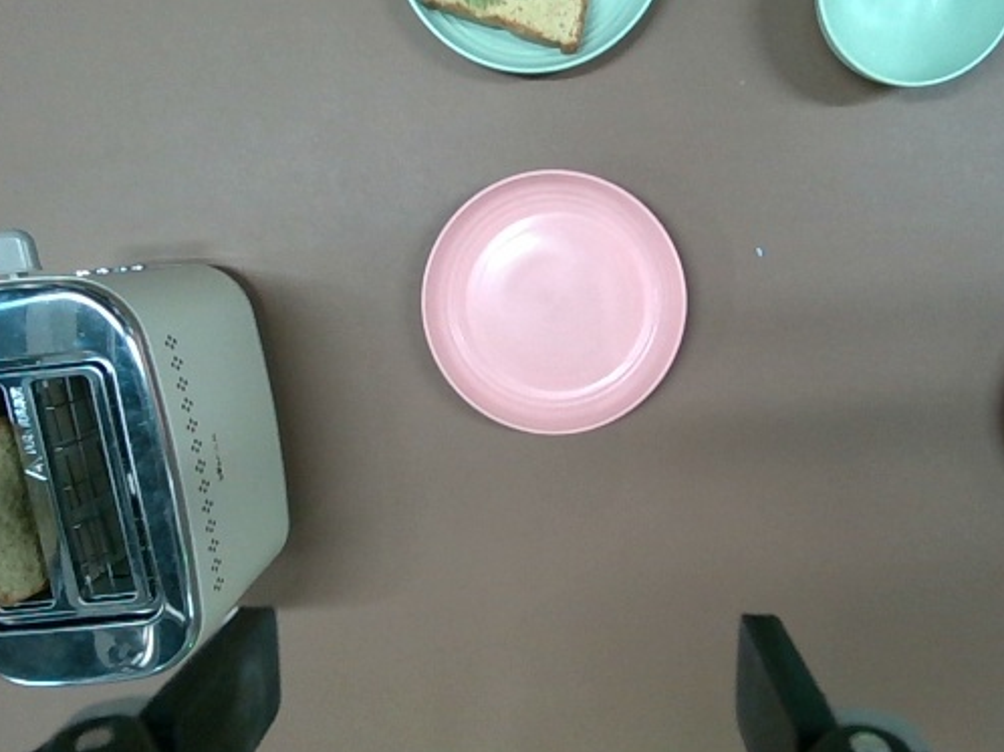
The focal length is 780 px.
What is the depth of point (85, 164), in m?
0.598
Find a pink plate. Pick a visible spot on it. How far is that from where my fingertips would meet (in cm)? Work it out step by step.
Where the fingertips would meet: at (509, 656), depth ≈ 16.4 cm
Pink plate: at (555, 291), depth ≈ 60.8 cm
Forward = object depth − fingertip depth = 60.8 − 16.4 = 44.4 cm
Right of the fingertips ≈ 0.8 cm
Down from the fingertips ≈ -11.7 cm
Total distance = √(forward² + right² + down²) = √(44.4² + 0.8² + (-11.7)²) = 45.9 cm
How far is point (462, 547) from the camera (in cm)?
64.4
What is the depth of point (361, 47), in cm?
58.1
